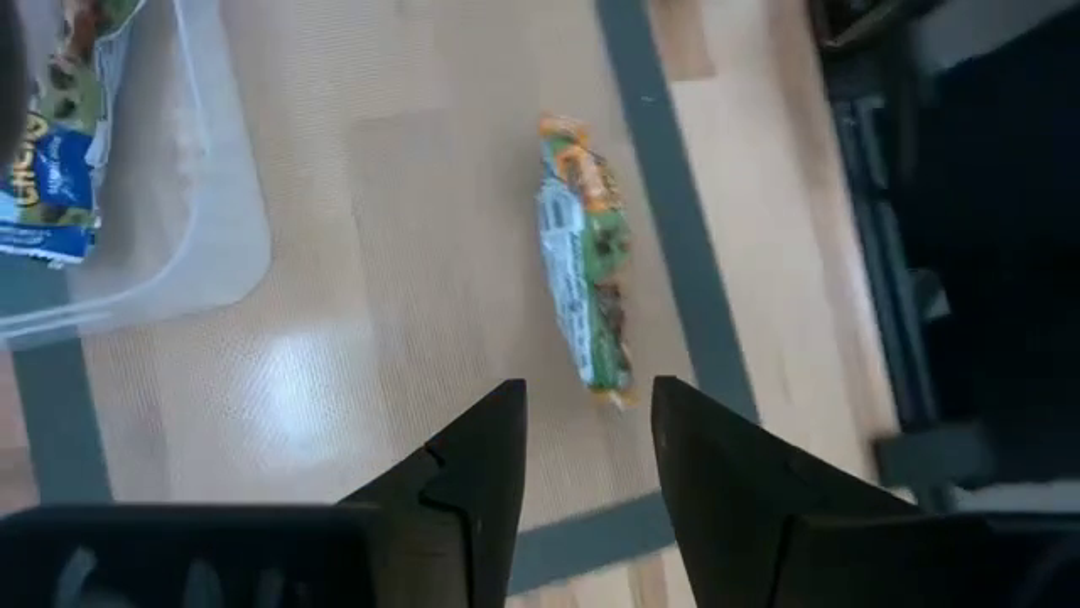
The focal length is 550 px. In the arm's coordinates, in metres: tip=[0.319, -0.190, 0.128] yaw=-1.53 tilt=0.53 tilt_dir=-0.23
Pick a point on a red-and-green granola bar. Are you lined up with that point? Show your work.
Red-and-green granola bar: at (588, 277)
Spot straight below the gripper: (519, 400)
Gap right in the picture ≈ 0.026 m
Gap up in the picture ≈ 0.051 m
Picture right, in the arm's axes = (cos(yaw), sin(yaw)) = (cos(-1.53), sin(-1.53)) = (0.041, -0.999)
Picture up, in the arm's axes = (-sin(yaw), cos(yaw)) = (0.999, 0.041)
Move = gap right × picture right + gap up × picture up = 0.026 × (0.041, -0.999) + 0.051 × (0.999, 0.041) = (0.052, -0.024) m
Target = tip + move = (0.319, -0.190) + (0.052, -0.024) = (0.371, -0.214) m
Distance to move = √(0.052² + (-0.024)²) = 0.057 m
Lined up (within 0.02 m)? 0.057 ≥ 0.02, so no
